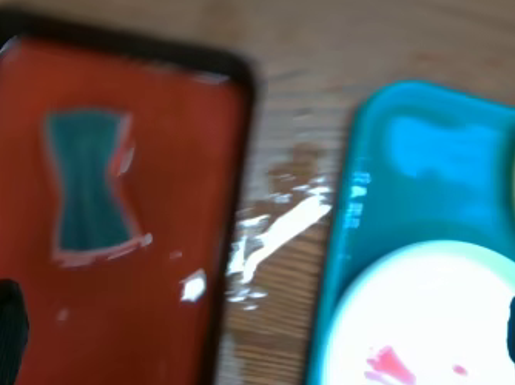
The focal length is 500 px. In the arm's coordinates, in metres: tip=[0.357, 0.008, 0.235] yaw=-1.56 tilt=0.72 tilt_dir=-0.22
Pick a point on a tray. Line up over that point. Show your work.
Tray: pixel (434, 136)
Spot straight below the gripper: (194, 270)
Offset right in the image: about 0.178 m
Offset up in the image: about 0.100 m
Image right, in the arm's axes = (cos(yaw), sin(yaw)) = (cos(-1.56), sin(-1.56)) = (0.011, -1.000)
Image up, in the arm's axes = (-sin(yaw), cos(yaw)) = (1.000, 0.011)
Move = offset right * image right + offset up * image up = 0.178 * (0.011, -1.000) + 0.100 * (1.000, 0.011) = (0.102, -0.177) m
New position = tip + move = (0.357, 0.008) + (0.102, -0.177) = (0.459, -0.169) m
Distance to move = sqrt(0.102^2 + (-0.177)^2) = 0.204 m
Lined up before moving (within 0.02 m)? 0.204 >= 0.02, so no
